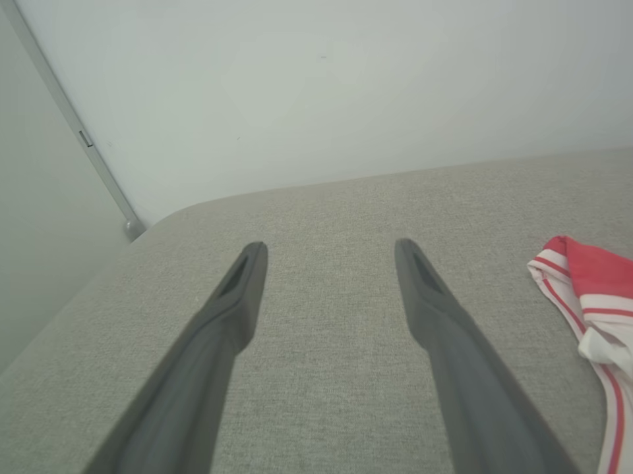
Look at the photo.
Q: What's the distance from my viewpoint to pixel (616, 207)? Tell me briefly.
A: Somewhere near 27 cm.
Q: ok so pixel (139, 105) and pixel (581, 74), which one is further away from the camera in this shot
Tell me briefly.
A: Pixel (139, 105) sits farther back.
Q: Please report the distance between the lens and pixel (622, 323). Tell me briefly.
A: Depth: 17 cm.
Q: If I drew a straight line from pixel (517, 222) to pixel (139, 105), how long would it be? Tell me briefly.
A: Close to 74 cm.
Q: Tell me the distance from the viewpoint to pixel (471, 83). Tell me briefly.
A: 54 cm.
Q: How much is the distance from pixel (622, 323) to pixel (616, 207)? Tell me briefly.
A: About 17 cm, straight-line.
